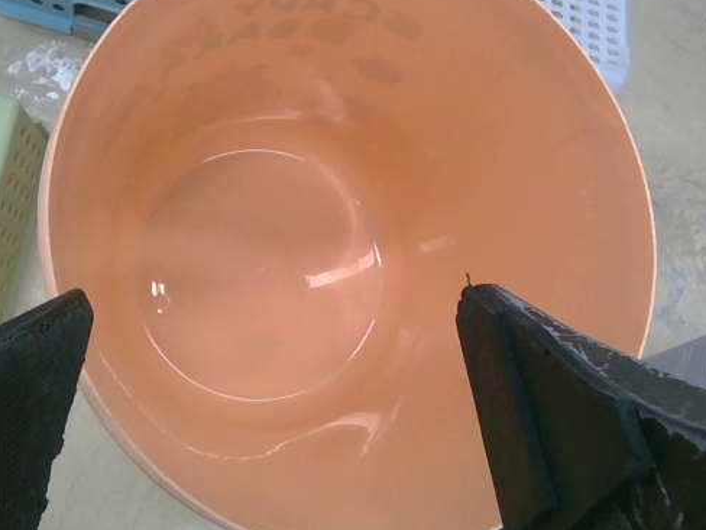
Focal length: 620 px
tcp to the bucket at pixel x=340, y=142 along the approach axis, how far
Tell me briefly.
=> 24.9 cm in the pointing direction.
Left or right: which way must the jaws travel to line up with the bucket at pixel x=340, y=142? Tell me briefly.
=> right
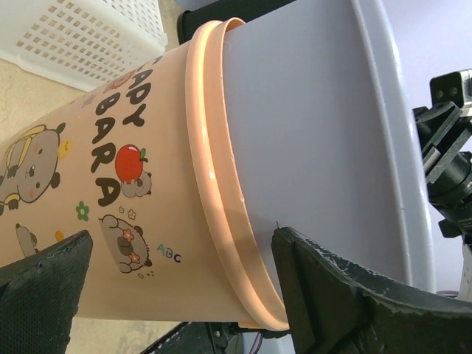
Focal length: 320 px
tcp to the bucket at pixel x=158, y=225 along the approach axis, how far
Tell me briefly.
=> 0.7 cm in the pointing direction.
Left or right: which way must the jaws travel to line up with the bucket at pixel x=158, y=225? Tell me briefly.
=> left
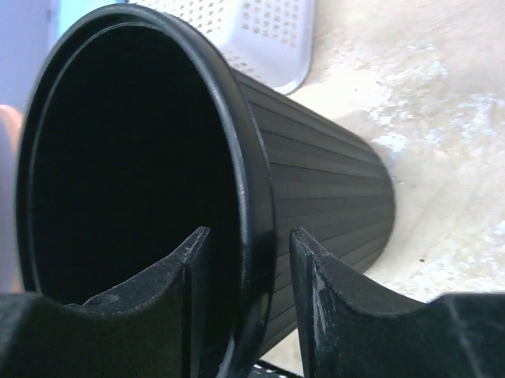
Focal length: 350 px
tcp to the bucket at pixel x=169, y=149 along the approach axis, how far
Tell me briefly.
=> 12.2 cm in the pointing direction.
Left or right: which way must the jaws travel to line up with the bucket at pixel x=169, y=149? Tell me briefly.
=> left
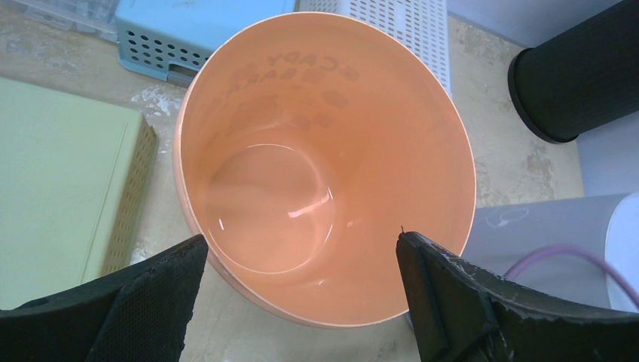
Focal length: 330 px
tcp to the bucket at pixel x=322, y=156 along the approach axis, how far
Tell me briefly.
=> 27.1 cm in the pointing direction.
